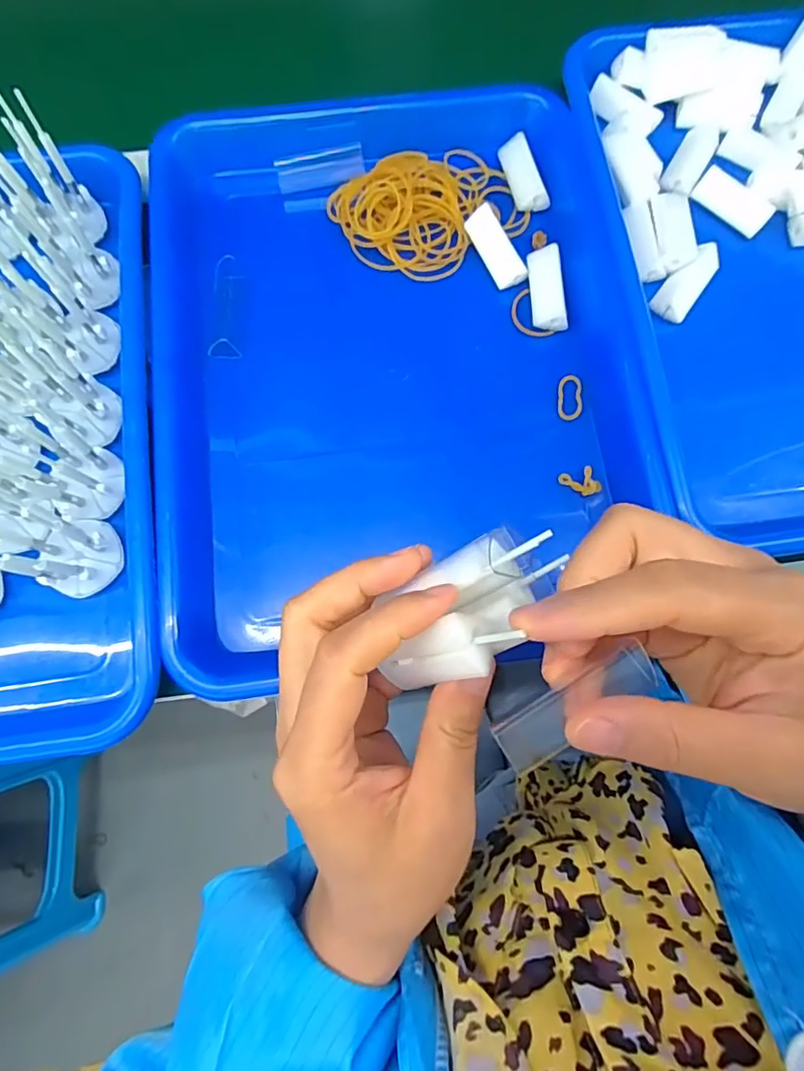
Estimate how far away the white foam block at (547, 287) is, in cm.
31.1
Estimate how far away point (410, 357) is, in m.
0.282
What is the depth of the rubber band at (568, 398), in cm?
30.1
